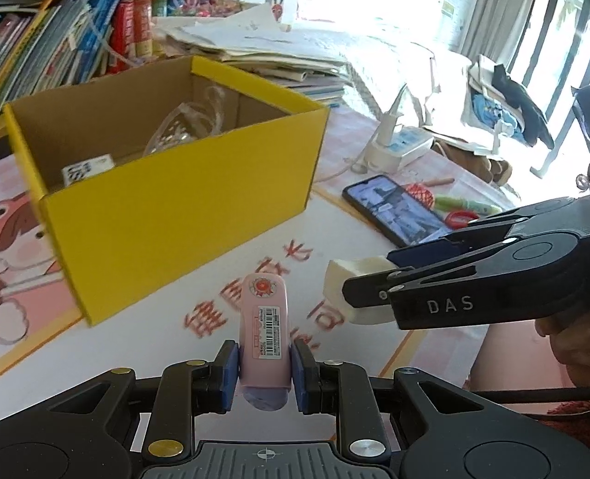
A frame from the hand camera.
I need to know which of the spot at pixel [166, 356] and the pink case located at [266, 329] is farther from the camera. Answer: spot at pixel [166, 356]
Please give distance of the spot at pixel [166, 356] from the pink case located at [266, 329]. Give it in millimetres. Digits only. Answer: 105
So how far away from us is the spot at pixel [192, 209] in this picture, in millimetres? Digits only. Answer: 233
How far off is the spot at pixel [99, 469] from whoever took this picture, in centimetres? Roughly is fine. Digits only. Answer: 4
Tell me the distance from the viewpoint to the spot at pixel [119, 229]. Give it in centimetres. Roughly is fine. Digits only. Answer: 19
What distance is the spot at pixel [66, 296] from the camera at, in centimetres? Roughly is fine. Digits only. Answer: 23
